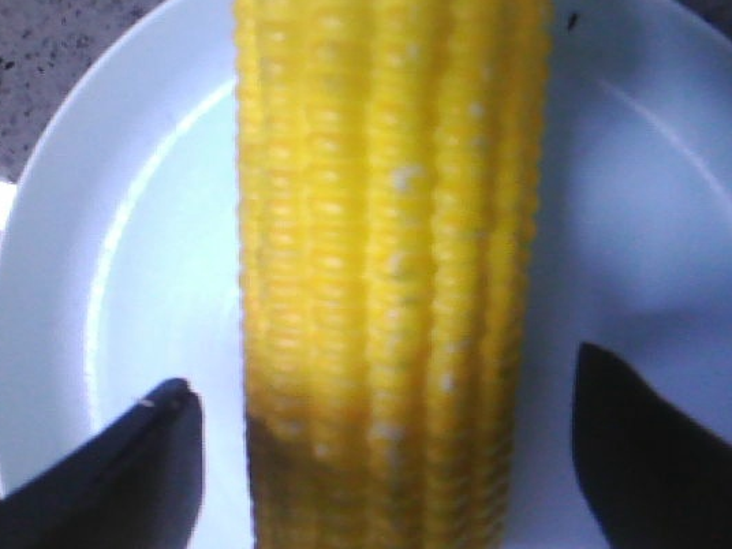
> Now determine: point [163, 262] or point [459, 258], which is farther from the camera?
point [163, 262]
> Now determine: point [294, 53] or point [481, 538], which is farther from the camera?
point [481, 538]
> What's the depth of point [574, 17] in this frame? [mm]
125
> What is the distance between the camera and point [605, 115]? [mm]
132
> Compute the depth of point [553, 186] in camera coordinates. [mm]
136
